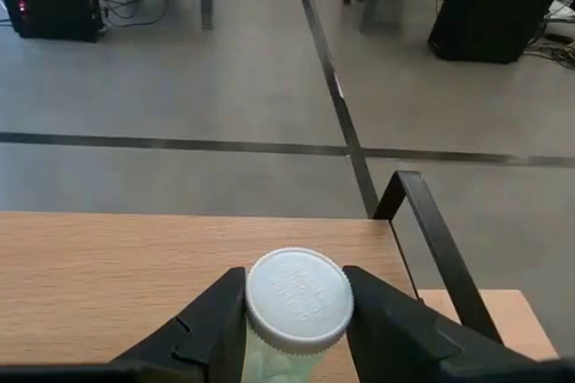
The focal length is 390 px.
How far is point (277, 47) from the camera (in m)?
2.55
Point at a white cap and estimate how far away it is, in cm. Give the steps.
Position in the image: (298, 297)
Edge pixels: (299, 248), (299, 353)
Apparent size = 353 - 248 = 105 px
Real size: about 2.7 cm
Distance from the camera = focal length * real size / apparent size = 390 * 2.7 / 105 = 10.0 cm
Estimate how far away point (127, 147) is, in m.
1.73
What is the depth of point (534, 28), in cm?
241.7
